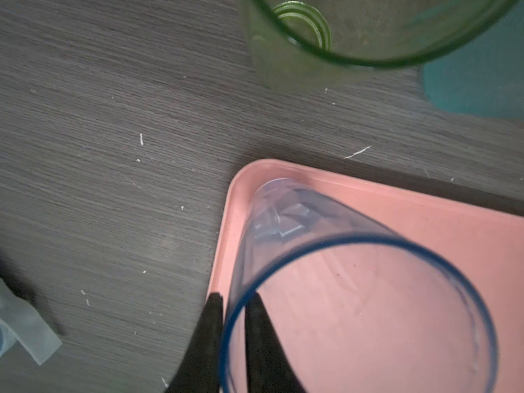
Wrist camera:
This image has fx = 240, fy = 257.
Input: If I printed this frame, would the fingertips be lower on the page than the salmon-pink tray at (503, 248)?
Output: Yes.
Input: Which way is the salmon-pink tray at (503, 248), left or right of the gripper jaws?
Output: The answer is right.
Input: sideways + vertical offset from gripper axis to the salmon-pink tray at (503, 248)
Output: Move the gripper 0.24 m right and 0.06 m down.
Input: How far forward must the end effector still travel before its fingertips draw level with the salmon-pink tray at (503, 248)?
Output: Looks like 0.09 m.
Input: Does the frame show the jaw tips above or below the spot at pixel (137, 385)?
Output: The jaw tips appear above the spot at pixel (137, 385) in the frame.
